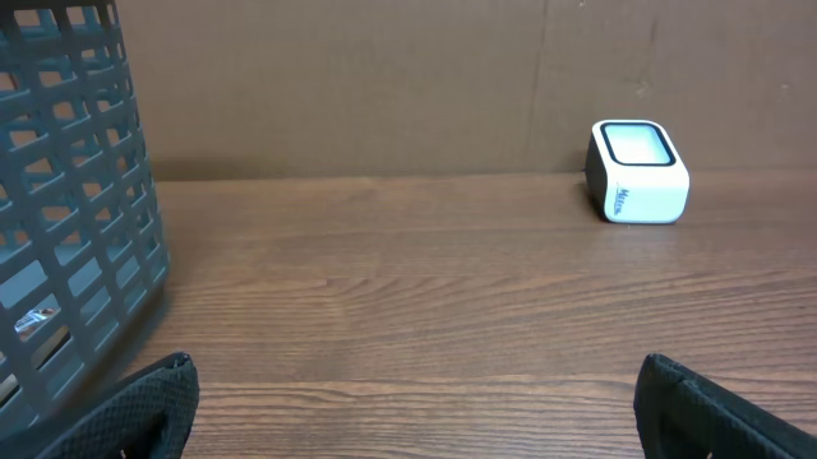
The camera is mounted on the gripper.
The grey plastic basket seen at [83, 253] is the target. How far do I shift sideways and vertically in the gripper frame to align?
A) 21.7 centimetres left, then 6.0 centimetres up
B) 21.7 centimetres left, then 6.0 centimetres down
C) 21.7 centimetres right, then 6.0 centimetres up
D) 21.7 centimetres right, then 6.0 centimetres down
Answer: B)
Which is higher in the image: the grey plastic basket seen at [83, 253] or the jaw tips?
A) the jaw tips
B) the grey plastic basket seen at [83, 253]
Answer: B)
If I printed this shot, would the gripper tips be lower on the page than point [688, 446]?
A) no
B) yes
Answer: A)
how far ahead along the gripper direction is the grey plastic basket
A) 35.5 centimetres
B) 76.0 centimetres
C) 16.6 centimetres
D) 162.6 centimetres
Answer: C)
